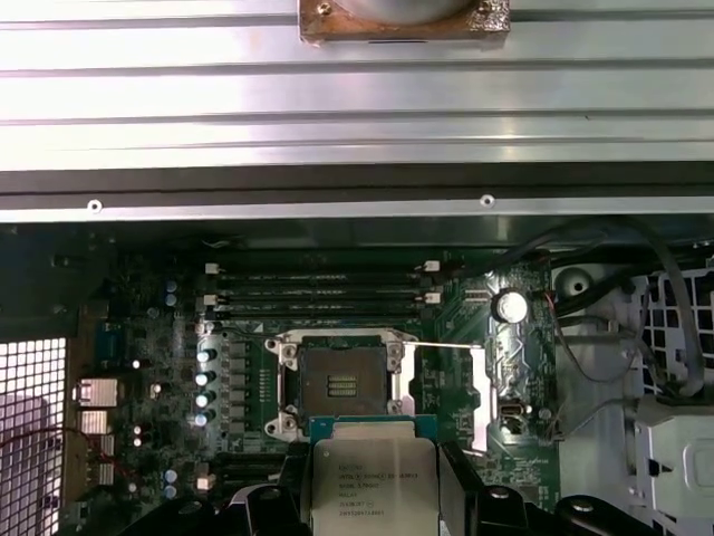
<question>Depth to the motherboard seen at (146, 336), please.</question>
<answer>About 29.8 cm.</answer>
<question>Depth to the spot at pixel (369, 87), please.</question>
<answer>About 33.4 cm.</answer>
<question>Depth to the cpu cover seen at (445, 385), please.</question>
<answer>About 29.3 cm.</answer>
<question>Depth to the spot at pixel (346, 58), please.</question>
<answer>About 33.5 cm.</answer>
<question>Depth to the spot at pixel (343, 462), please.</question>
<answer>About 14.5 cm.</answer>
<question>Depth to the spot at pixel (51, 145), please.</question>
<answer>About 33.6 cm.</answer>
